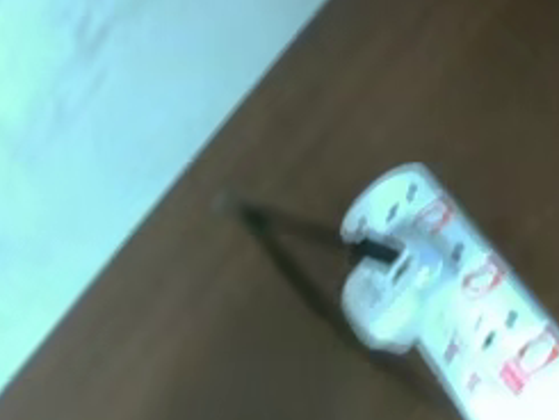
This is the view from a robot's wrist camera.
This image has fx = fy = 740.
Input: Is the surface at [379, 174] farther from the camera than the surface at [69, 414], or is it the other way around?
Output: surface at [69, 414]
Input: What's the depth to the surface at [528, 149] in cm? Number only.
Output: 44.3
Input: Is it the surface at [144, 158] or the surface at [391, 261] that's closer to the camera?
Output: surface at [391, 261]
Input: Kindly provide the distance between the surface at [144, 158] and the surface at [528, 149]. I need it in cm. Number only.
Output: 32.9
Input: I want to know how far the surface at [119, 135] is from the camera. I need it in cm. Number only.
Output: 61.6
Input: How far does the camera sit from the surface at [373, 229] in cm? Number only.
Output: 47.4
